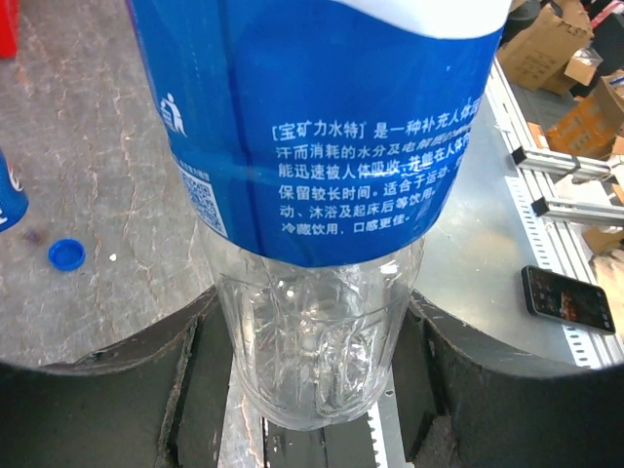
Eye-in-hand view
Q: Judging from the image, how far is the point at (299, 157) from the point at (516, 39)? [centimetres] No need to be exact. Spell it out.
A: Two hundred eighty-seven centimetres.
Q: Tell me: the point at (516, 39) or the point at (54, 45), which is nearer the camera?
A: The point at (54, 45).
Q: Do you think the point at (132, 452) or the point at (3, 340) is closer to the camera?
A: The point at (132, 452).
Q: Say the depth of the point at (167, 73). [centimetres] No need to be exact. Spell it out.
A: Six centimetres.
